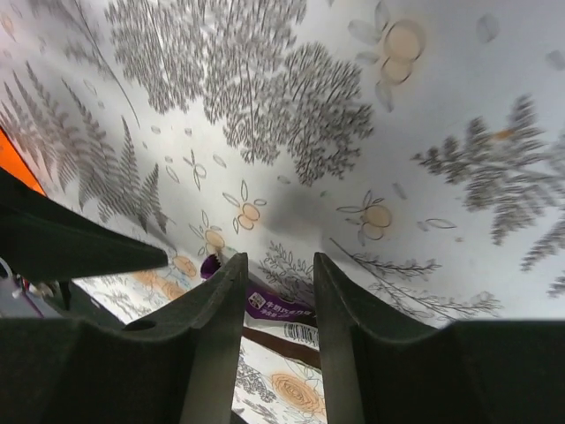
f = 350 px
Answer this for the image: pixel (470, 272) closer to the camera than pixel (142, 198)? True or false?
True.
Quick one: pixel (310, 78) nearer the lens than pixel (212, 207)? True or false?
True.
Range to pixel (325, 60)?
Approx. 111 mm.
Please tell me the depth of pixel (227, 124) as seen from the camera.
Approx. 144 mm.
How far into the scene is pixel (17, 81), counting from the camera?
Approx. 205 mm.
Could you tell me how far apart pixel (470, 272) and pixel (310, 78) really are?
Approx. 89 mm.
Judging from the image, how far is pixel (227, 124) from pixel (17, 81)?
Approx. 155 mm.
